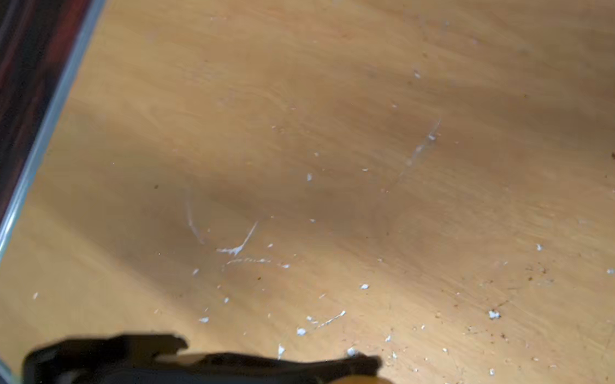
> If you measured straight from the point at x=305, y=58 to the point at x=203, y=162 with a ruler, what would you get?
A: 143 mm B: 294 mm
A
> Tell me if the point at x=87, y=119 is beyond 300 mm from the camera.
A: Yes B: No
A
> Figure out whether the point at x=229, y=273 or the point at x=568, y=355 is nearer the camera.
A: the point at x=568, y=355 B: the point at x=229, y=273
A
> What's the range from the camera to the point at x=305, y=58?
A: 368 mm B: 795 mm C: 1716 mm D: 3703 mm
A
> Depth to the point at x=203, y=162, please.
A: 397 mm B: 121 mm C: 219 mm D: 719 mm
A
